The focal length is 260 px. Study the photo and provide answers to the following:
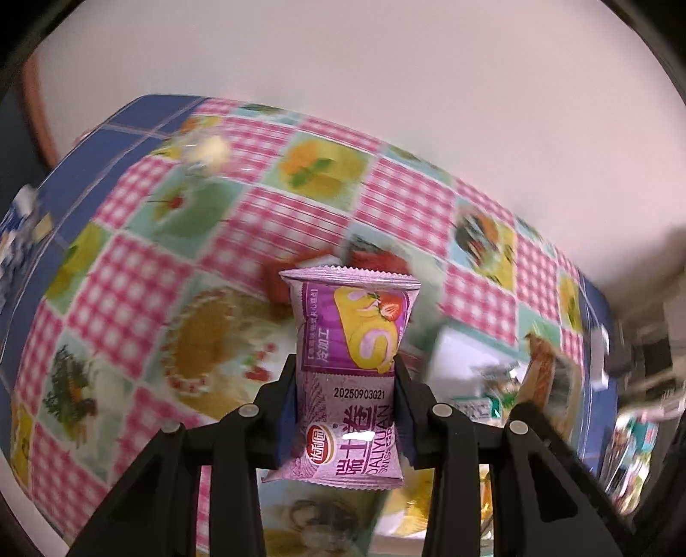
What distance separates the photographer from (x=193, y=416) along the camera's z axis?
0.174m

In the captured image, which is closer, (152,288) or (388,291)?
(388,291)

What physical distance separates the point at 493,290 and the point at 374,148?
25.7 cm

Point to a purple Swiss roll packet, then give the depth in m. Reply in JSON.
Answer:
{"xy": [350, 364], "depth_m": 0.095}

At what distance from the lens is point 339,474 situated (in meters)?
0.086

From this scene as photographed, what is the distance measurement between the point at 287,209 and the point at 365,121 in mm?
203

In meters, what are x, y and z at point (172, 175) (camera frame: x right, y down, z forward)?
(-0.217, -0.152, 0.261)

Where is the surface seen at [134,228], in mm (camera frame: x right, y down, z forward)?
(-234, -74, 222)

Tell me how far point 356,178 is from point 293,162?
0.085 meters

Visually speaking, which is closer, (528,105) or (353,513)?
(353,513)

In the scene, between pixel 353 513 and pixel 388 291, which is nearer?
pixel 388 291

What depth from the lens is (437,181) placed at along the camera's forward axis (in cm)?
34.0

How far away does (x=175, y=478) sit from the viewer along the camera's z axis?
0.148ft

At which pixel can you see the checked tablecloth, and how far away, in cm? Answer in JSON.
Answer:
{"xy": [275, 223], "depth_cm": 26.6}

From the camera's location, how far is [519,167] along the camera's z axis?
305mm

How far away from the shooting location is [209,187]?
0.266 metres

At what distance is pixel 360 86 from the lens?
29.0cm

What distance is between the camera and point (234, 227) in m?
0.253

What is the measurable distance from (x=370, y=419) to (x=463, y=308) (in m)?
0.229
